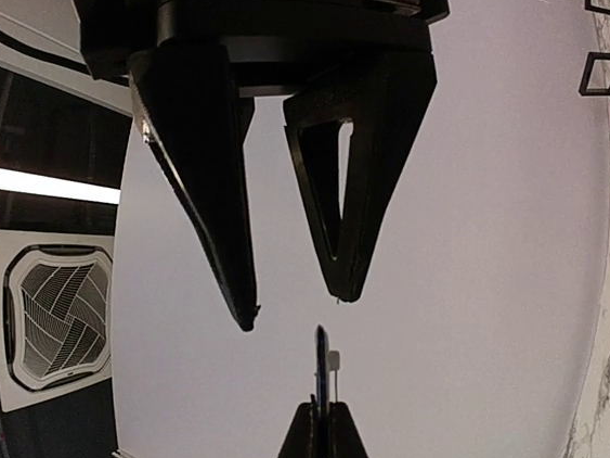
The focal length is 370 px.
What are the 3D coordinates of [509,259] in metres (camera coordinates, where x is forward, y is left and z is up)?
(0.501, -0.315, -0.048)

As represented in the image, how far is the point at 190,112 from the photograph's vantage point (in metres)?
0.064

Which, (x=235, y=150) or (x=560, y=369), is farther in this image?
(x=560, y=369)

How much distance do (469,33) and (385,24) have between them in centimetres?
59.9

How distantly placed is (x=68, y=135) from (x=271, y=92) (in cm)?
213.4

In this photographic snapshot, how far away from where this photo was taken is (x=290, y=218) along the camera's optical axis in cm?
62.4

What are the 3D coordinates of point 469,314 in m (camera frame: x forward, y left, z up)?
(0.519, -0.255, -0.133)

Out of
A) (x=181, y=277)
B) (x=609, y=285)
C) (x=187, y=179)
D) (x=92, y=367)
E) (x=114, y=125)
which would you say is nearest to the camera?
(x=187, y=179)

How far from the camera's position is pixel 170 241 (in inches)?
27.89

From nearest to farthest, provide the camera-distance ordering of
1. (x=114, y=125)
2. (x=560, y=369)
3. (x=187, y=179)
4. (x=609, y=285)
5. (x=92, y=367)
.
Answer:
1. (x=187, y=179)
2. (x=609, y=285)
3. (x=560, y=369)
4. (x=92, y=367)
5. (x=114, y=125)

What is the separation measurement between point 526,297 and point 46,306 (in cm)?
201.5

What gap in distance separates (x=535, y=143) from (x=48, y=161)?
210.2 centimetres

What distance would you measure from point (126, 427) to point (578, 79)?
1212 mm

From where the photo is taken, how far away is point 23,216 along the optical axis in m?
1.462

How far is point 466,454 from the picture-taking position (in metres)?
0.502

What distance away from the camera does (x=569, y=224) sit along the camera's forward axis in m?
0.469

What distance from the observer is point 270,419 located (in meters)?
0.623

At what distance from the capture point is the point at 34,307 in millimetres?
1477

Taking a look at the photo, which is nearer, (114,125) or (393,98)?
(393,98)

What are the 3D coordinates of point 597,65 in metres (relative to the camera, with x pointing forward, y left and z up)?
(0.440, -0.496, 0.279)

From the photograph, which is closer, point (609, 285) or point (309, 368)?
point (609, 285)

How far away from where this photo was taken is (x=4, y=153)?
1354 mm

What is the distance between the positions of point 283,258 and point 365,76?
544 millimetres
